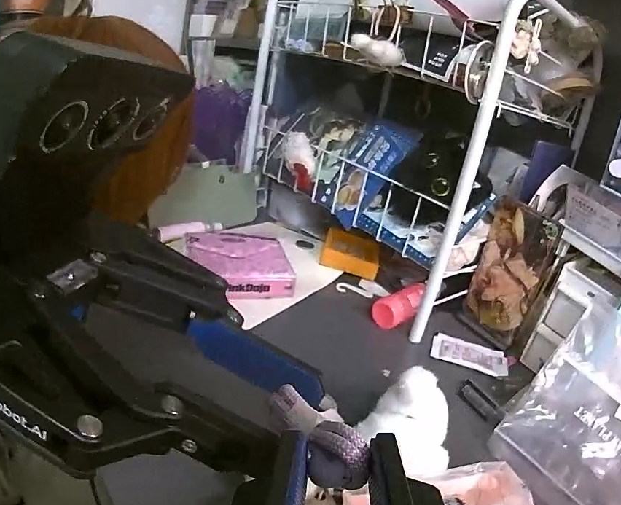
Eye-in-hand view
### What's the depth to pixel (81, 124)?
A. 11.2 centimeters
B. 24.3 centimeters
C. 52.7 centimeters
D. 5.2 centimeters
A. 11.2 centimeters

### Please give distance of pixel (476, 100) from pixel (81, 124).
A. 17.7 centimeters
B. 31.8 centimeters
B. 31.8 centimeters

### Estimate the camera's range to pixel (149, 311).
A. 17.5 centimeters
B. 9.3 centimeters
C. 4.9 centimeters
A. 17.5 centimeters

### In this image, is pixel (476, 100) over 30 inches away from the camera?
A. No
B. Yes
A. No

